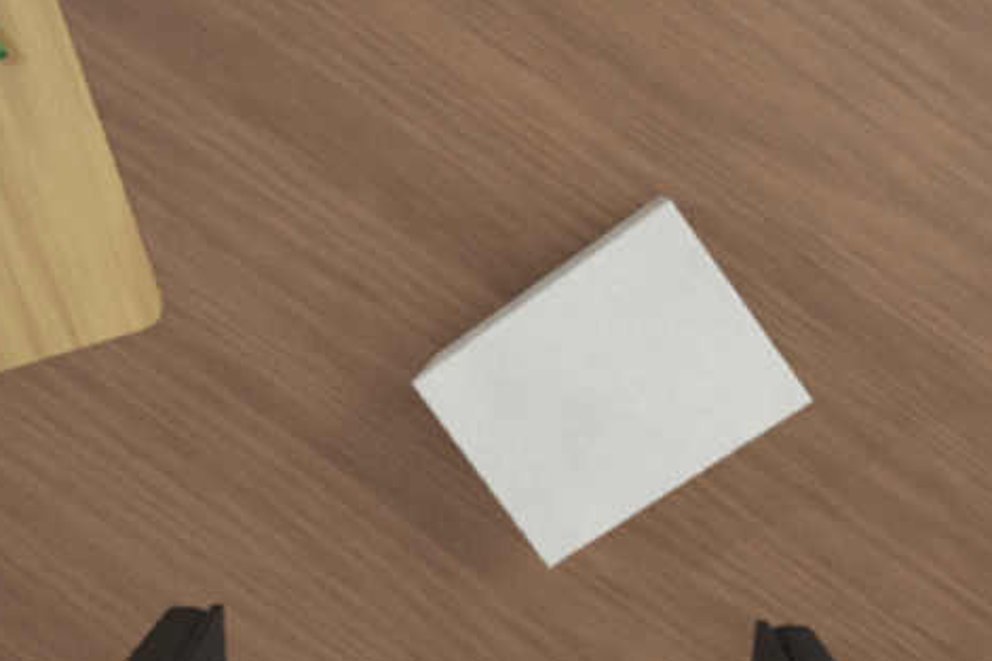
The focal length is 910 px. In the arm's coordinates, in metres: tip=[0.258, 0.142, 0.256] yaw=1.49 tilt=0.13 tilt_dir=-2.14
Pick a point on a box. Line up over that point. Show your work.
Box: pixel (608, 383)
Spot straight below the gripper: (557, 369)
Error right in the image ~ 0.015 m
Error up in the image ~ -0.003 m
Image right, in the arm's axes = (cos(yaw), sin(yaw)) = (cos(1.49), sin(1.49)) = (0.081, 0.997)
Image up, in the arm's axes = (-sin(yaw), cos(yaw)) = (-0.997, 0.081)
Move = error right * image right + error up * image up = 0.015 * (0.081, 0.997) + (-0.003) * (-0.997, 0.081) = (0.004, 0.015) m
New position = tip + move = (0.258, 0.142) + (0.004, 0.015) = (0.262, 0.157) m
Length of the move = sqrt(0.004**2 + 0.015**2) = 0.016 m
Lined up to begin with (within 0.02 m)? 0.016 < 0.02, so yes
